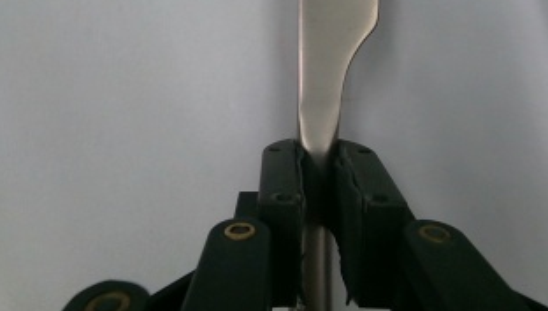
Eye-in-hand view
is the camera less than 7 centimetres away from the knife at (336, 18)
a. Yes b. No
b.
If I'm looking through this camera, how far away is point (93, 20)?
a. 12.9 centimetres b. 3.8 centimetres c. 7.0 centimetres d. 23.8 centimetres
a.
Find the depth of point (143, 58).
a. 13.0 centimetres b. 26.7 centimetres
a.
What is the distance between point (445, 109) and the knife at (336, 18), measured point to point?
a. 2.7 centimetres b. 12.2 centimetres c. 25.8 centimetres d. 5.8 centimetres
d.
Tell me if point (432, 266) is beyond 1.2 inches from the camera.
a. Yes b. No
a.
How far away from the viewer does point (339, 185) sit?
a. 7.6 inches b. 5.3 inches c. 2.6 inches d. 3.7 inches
d.
